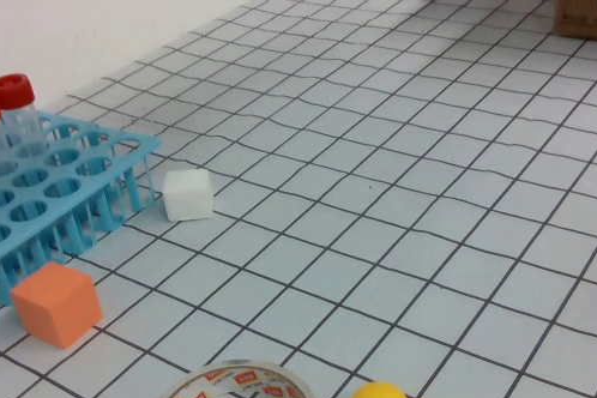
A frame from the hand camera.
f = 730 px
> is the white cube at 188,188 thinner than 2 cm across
no
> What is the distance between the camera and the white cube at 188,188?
roughly 0.562 m
